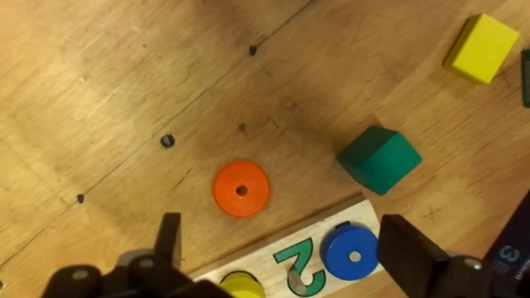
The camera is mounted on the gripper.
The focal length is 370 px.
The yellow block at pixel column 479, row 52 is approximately 3 centimeters in width.
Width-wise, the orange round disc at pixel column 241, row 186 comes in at 4 centimeters.
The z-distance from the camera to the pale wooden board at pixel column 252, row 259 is 25 centimeters.
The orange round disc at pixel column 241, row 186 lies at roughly 25 centimeters from the camera.
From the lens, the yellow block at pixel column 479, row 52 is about 22 centimeters away.
